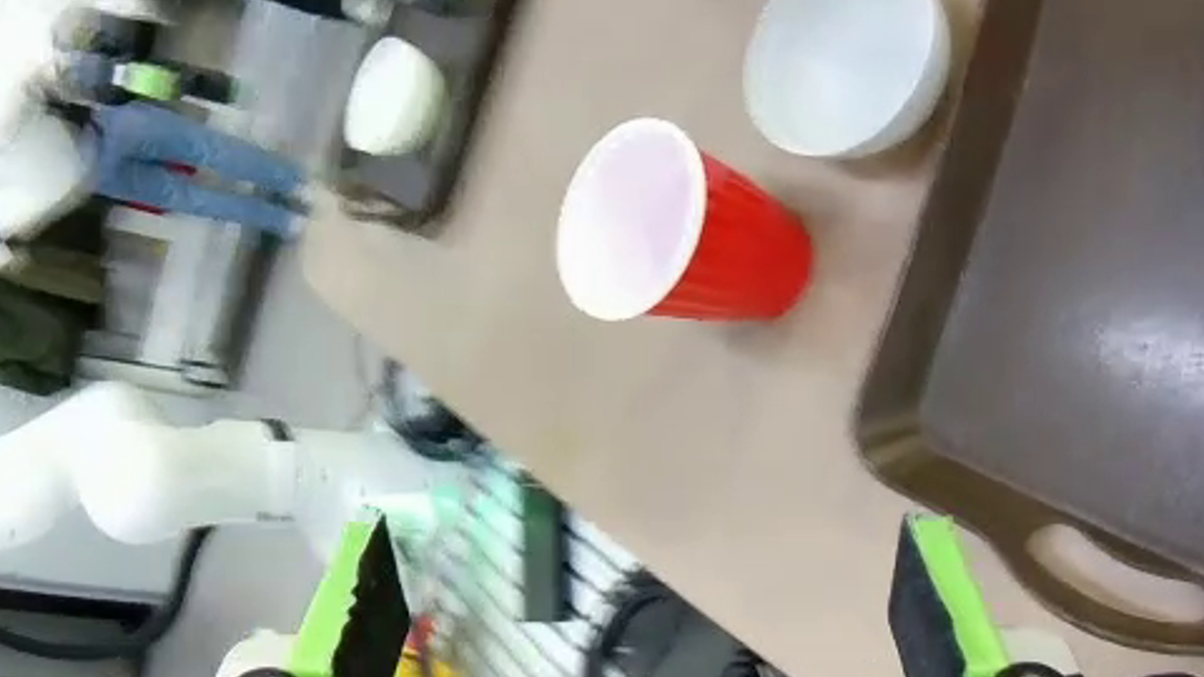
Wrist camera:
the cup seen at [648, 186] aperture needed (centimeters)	8.8
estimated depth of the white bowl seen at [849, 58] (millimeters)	482
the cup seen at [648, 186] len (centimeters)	12.4
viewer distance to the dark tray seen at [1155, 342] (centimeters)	32.7
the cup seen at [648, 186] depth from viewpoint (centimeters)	45.9
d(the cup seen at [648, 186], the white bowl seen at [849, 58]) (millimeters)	136
